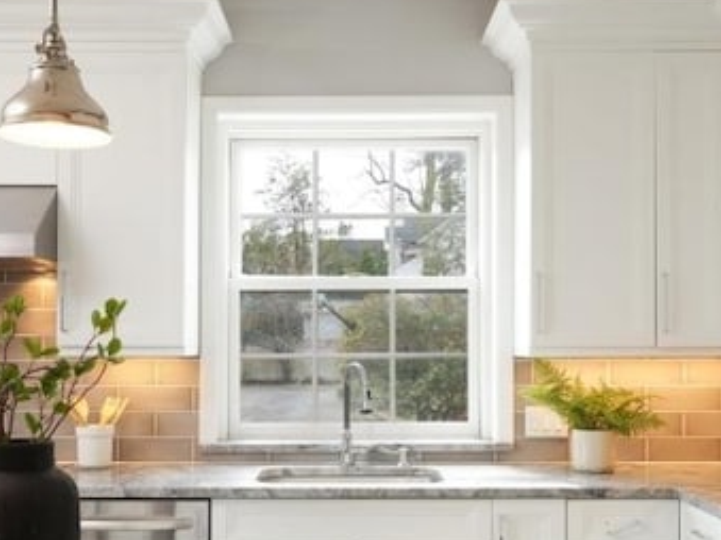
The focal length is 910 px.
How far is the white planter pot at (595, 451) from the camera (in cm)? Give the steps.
Edges: (568, 451), (616, 451)
Real size ≈ 16.6 cm
Size in pixels = 616 - 568 = 48 px
Distance = focal length × real size / size in pixels = 910 × 16.6 / 48 = 314.7 cm
